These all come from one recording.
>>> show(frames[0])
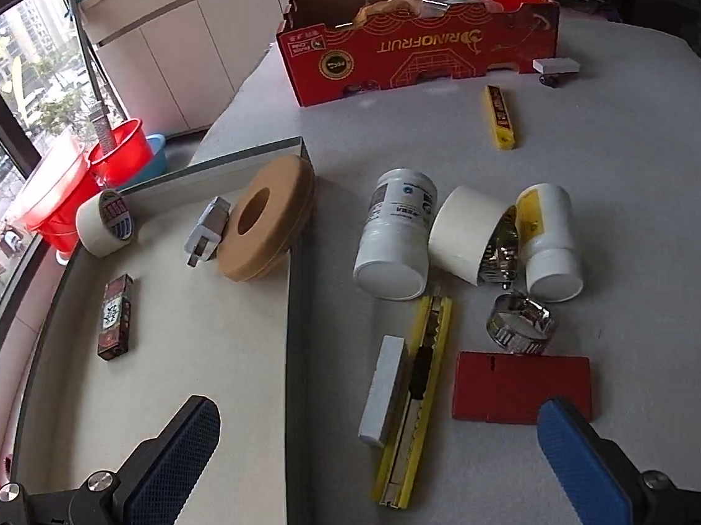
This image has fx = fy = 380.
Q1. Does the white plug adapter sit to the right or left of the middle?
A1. left

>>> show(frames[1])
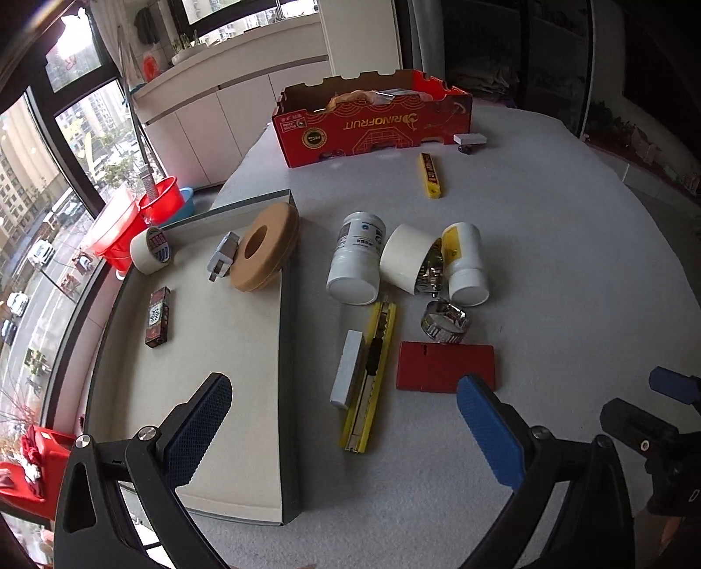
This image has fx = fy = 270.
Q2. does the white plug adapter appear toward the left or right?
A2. left

